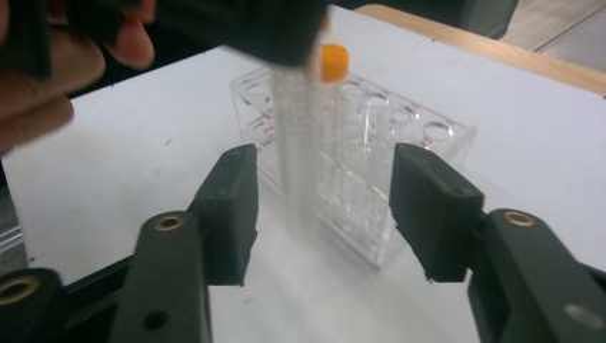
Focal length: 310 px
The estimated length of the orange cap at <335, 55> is 1.8 centimeters.
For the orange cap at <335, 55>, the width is 1.3 centimeters.
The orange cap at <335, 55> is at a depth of 15.0 centimeters.
